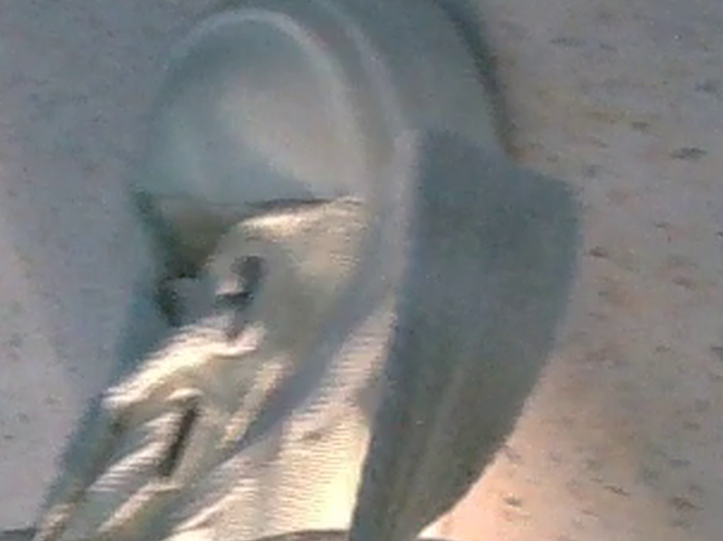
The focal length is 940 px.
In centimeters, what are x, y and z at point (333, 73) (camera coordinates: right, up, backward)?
(-0.5, 3.8, -18.3)

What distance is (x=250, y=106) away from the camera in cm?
18.9

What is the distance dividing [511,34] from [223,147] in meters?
0.069

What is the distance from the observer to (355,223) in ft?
0.587

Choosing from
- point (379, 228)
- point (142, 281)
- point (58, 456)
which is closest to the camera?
point (379, 228)

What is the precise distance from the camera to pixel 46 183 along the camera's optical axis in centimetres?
32.6

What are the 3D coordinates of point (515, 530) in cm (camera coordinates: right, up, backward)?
(3.5, -5.9, -20.8)

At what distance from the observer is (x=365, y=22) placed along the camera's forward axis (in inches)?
7.39

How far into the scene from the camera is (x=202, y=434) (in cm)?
18.9

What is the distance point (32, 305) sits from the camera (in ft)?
1.091

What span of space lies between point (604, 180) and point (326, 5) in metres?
0.067

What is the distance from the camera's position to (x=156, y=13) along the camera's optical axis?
28.7 cm

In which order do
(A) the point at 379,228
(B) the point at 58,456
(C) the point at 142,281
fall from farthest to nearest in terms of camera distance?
(B) the point at 58,456
(C) the point at 142,281
(A) the point at 379,228

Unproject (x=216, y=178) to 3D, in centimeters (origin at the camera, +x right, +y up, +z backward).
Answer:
(-3.0, 1.9, -19.5)

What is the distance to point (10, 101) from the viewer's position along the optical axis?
0.340 metres

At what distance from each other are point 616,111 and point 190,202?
0.299ft

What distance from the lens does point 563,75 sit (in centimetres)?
20.2

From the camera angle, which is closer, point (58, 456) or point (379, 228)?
point (379, 228)

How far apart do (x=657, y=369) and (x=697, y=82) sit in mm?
57

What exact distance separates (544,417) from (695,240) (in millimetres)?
50

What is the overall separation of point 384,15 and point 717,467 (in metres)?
0.111

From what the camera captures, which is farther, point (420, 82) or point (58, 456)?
point (58, 456)

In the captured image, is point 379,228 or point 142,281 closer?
point 379,228
